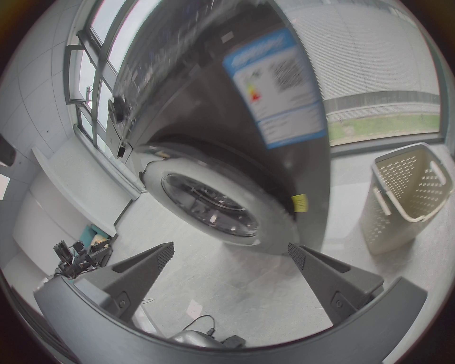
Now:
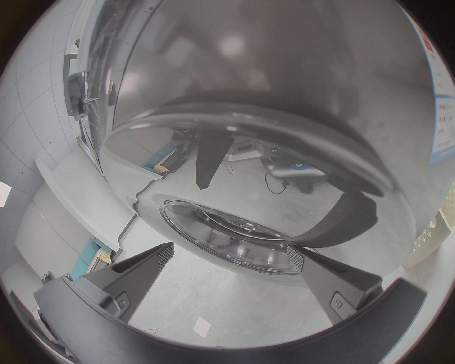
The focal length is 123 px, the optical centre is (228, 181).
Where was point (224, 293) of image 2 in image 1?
[210, 263]
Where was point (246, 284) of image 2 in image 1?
[229, 255]
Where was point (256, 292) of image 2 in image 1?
[237, 262]
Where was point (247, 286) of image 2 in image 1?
[230, 257]
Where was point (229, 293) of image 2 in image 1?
[214, 263]
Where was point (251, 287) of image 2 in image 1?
[233, 258]
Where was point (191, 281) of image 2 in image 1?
[182, 254]
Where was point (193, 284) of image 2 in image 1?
[184, 257]
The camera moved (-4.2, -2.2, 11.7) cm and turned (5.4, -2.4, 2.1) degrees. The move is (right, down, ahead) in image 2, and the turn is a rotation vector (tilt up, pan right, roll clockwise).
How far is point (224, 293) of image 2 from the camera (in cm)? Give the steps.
Match in image 1: (210, 263)
Lens distortion: too large to triangulate
Depth ≈ 52.9 cm
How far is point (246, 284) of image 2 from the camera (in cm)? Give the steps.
Match in image 1: (229, 255)
Lens distortion: too large to triangulate
Depth ≈ 51.9 cm
